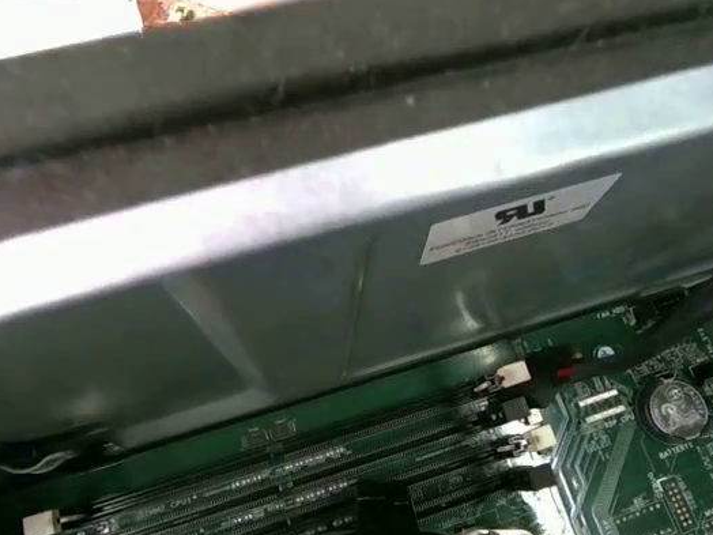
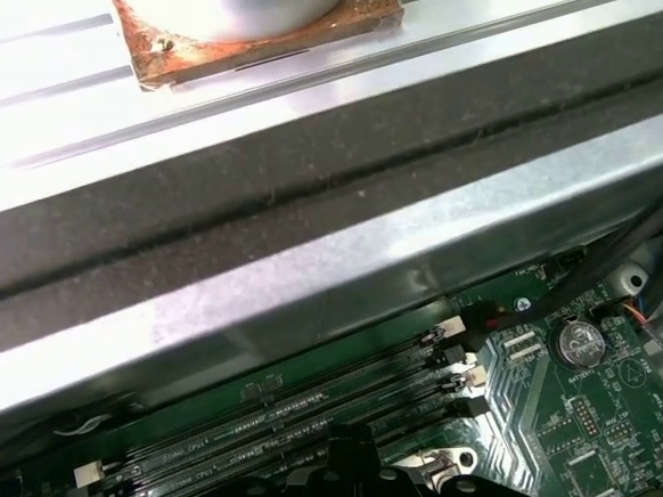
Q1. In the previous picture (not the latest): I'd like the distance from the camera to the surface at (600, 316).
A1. 19cm

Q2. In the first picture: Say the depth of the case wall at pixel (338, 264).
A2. 8cm

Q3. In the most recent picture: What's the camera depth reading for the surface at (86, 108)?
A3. 24cm

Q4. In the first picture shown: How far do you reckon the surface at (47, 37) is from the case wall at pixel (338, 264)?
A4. 24cm

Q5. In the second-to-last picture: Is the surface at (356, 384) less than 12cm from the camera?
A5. nope

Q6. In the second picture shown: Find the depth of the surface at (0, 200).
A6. 22cm

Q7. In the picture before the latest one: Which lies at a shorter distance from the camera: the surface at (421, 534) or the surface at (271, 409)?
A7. the surface at (421, 534)

